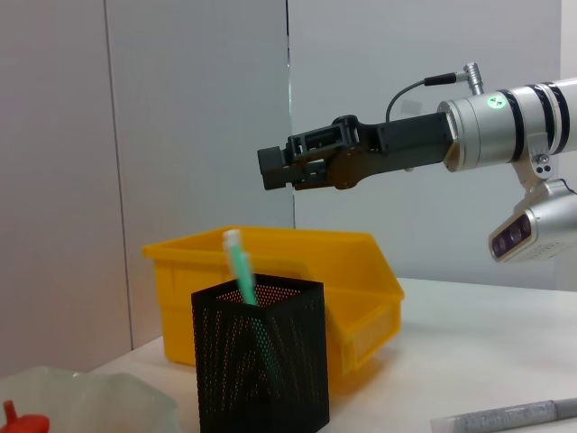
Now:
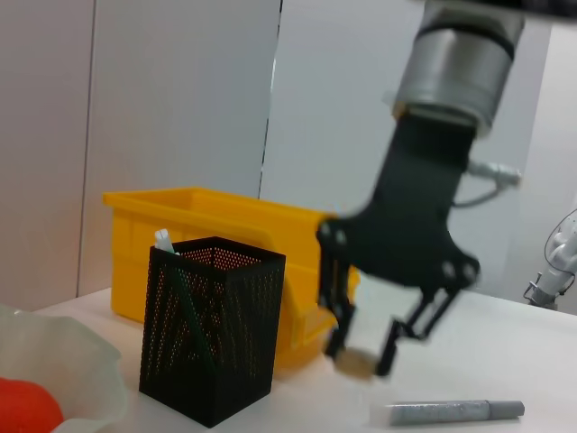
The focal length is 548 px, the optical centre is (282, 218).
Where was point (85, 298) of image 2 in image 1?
[140, 349]
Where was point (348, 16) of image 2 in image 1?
[353, 37]
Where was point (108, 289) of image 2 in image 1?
[160, 337]
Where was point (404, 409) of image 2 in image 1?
[466, 420]
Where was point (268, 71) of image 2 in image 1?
[284, 102]
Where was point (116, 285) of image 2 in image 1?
[167, 333]
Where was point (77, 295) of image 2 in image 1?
[132, 347]
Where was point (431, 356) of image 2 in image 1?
[489, 362]
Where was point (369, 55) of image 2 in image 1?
[380, 70]
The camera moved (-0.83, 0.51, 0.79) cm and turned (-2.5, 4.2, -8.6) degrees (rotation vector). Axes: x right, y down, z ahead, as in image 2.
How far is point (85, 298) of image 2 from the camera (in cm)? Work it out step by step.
Same point in image 1: (140, 349)
Lens distortion: small
Without the rotation = (140, 349) rotated by (2.5, -4.2, 8.6) degrees = (81, 301)
Parallax in x = 81 − 85 = -4 px, too small to triangulate
Depth by eye ≈ 57.6 cm
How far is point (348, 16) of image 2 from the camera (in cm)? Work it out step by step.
Same point in image 1: (353, 37)
Lens distortion: small
Without the rotation = (353, 37) rotated by (2.5, -4.2, 8.6) degrees = (342, 22)
Parallax in x = 342 − 348 = -6 px, too small to triangulate
Depth by eye ≈ 83.4 cm
